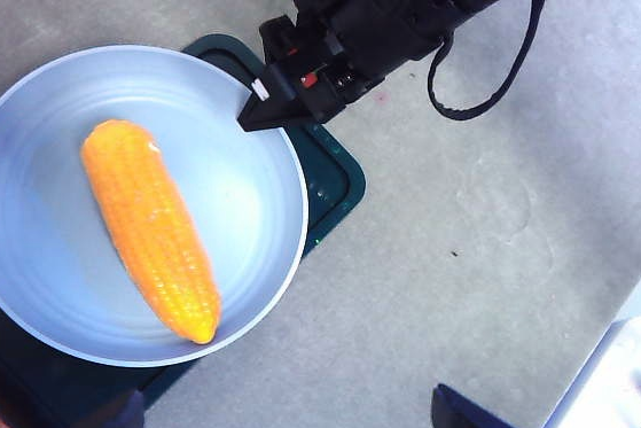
* **physical length of the corn seen at (145, 211) (centimetres):** 14.1
* **gripper opening for the corn seen at (145, 211) (centimetres):** 4.5
* **the corn seen at (145, 211) depth value (centimetres):** 29.2
